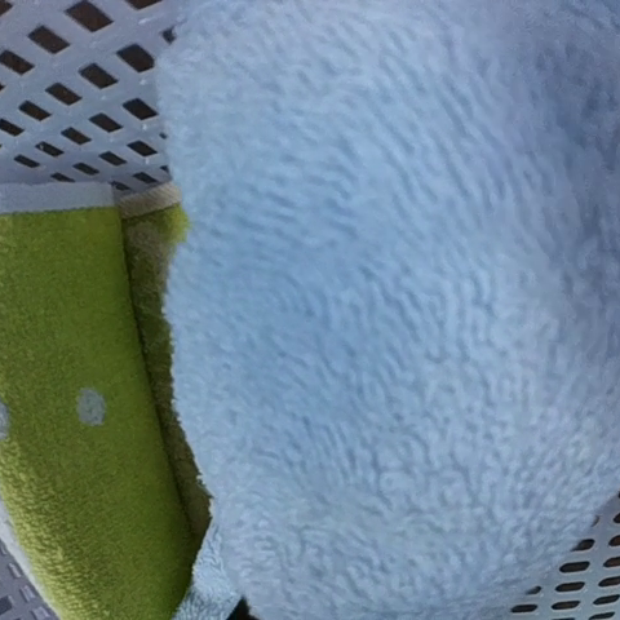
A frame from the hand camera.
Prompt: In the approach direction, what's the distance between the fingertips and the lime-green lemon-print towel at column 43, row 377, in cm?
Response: Looks like 0.7 centimetres.

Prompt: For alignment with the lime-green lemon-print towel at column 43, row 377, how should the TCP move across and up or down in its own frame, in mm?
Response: Shift 70 millimetres to the left and 39 millimetres up.

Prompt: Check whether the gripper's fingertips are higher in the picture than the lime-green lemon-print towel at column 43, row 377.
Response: No.

